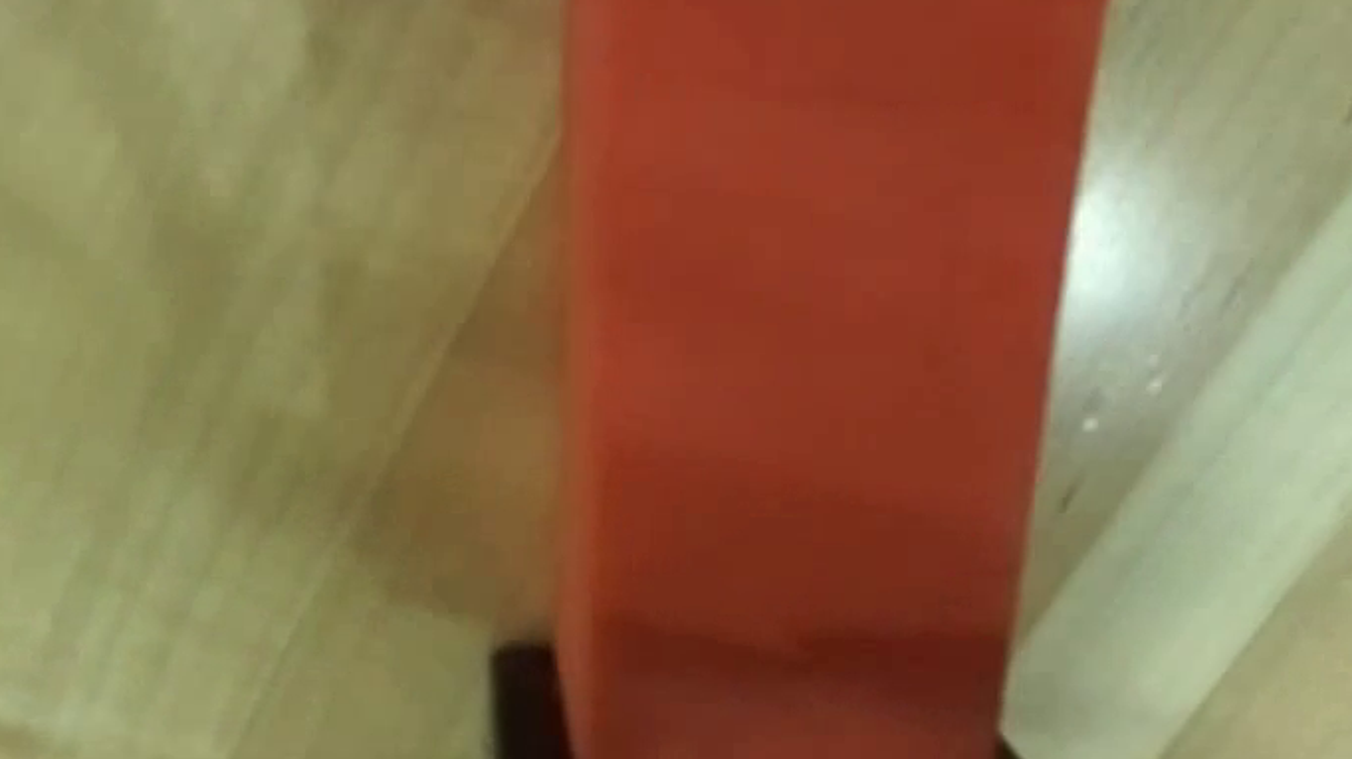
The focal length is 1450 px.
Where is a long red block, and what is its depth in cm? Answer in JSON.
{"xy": [829, 24], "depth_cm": 10.7}
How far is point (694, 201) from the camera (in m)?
0.112
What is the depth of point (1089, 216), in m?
0.155
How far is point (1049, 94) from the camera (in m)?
0.109
